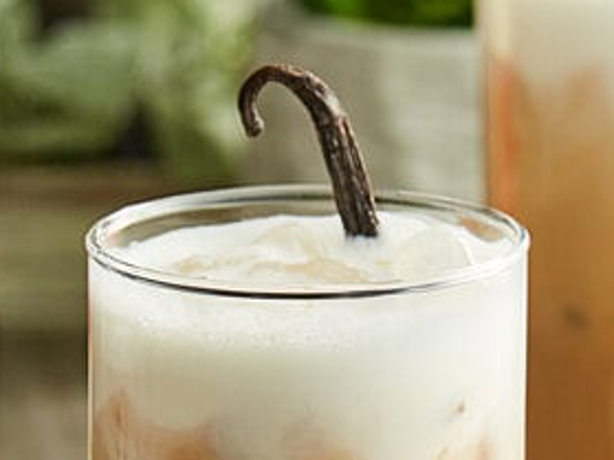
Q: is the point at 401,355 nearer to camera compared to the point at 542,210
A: yes
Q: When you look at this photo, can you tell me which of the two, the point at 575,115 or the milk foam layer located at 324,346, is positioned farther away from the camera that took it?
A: the point at 575,115
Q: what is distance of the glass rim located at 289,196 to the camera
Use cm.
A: around 69.9 centimetres
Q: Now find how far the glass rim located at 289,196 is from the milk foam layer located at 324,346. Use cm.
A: around 5.5 centimetres
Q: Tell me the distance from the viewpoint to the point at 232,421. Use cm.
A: around 65.8 centimetres
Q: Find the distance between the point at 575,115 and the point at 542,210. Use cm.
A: around 2.1 centimetres
